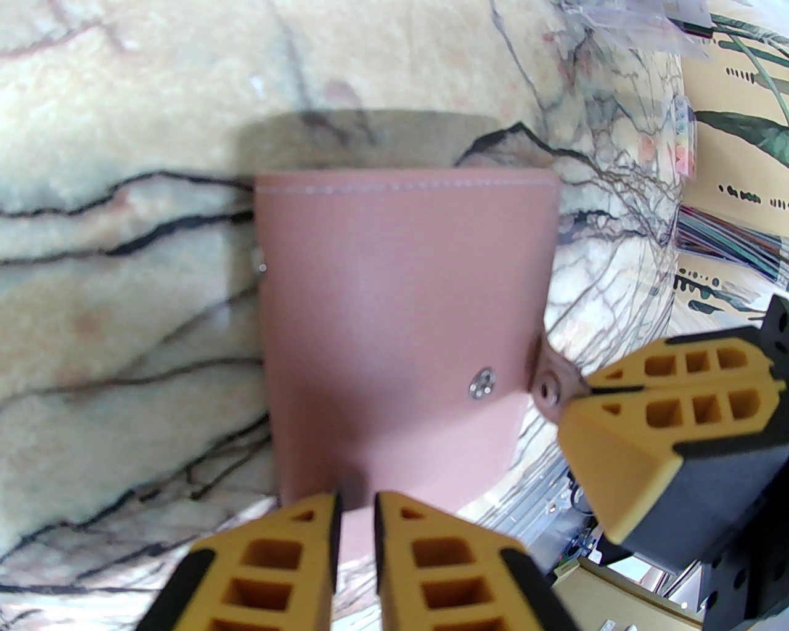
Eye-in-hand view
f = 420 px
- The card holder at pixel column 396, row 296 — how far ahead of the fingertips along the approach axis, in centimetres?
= 0.6
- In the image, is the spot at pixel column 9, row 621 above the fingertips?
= no
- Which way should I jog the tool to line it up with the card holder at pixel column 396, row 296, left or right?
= right
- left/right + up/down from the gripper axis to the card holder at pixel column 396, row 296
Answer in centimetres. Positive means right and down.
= [1.2, -4.9]
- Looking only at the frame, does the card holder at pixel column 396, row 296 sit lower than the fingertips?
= no
